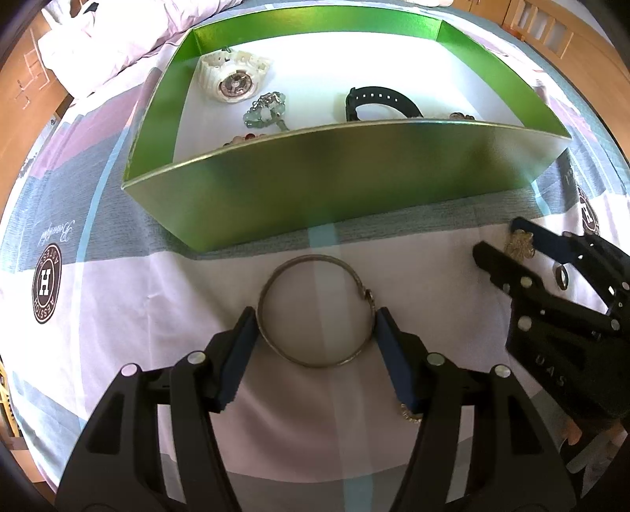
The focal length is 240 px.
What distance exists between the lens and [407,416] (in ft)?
0.327

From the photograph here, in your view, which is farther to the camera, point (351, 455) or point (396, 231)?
point (396, 231)

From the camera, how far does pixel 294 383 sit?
0.108 meters

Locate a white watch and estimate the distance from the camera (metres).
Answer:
[232,77], 0.153 metres

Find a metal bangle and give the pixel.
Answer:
[317,311]

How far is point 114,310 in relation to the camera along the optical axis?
118 millimetres

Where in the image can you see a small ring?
[561, 275]

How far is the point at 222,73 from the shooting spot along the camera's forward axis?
144 mm

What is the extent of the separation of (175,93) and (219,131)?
55 millimetres

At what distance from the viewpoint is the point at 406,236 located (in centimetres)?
13.5

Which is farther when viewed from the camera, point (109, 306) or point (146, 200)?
point (109, 306)

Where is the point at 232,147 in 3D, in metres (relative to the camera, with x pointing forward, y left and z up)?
(0.068, 0.026, 0.032)

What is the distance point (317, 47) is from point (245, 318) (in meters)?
0.262

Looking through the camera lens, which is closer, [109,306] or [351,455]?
[351,455]

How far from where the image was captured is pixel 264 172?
0.083 m

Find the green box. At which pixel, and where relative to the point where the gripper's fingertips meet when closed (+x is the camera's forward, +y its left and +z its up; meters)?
(346, 184), offset (-0.027, -0.014, 0.064)

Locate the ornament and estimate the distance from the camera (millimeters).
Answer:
[520,243], 126 millimeters

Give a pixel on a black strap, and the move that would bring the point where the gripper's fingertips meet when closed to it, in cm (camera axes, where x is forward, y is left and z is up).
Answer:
[380,101], offset (3.8, -5.4, 15.8)

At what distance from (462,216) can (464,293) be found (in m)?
0.053

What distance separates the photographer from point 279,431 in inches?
3.85

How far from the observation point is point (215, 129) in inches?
6.59

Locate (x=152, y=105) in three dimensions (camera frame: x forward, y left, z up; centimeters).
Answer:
(8.4, 8.2, 7.3)

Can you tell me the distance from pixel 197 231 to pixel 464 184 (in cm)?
15.4
